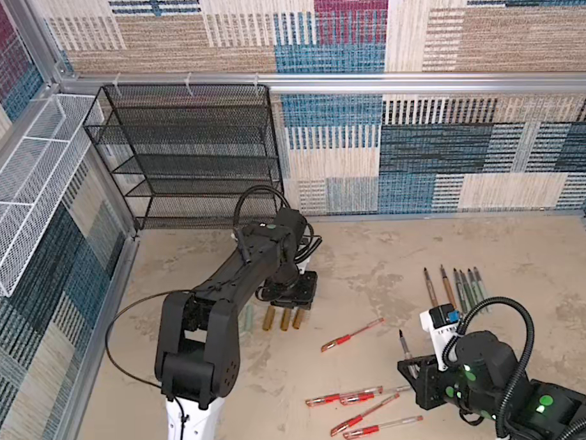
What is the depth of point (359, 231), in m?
1.20
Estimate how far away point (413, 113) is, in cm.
104.6
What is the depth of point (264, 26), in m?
0.89
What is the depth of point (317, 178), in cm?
117.5
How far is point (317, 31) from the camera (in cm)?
89.6
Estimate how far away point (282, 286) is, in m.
0.89
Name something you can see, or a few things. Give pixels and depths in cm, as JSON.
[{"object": "red gel pen", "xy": [341, 400], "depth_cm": 92.1}, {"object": "black wire mesh shelf", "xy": [210, 153], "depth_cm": 111.4}, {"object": "red gel pen bottom", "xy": [362, 430], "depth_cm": 88.7}, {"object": "red gel pen diagonal", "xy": [354, 420], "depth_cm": 90.2}]
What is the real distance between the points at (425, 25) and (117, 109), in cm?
62.3
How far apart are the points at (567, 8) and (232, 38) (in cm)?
61.2
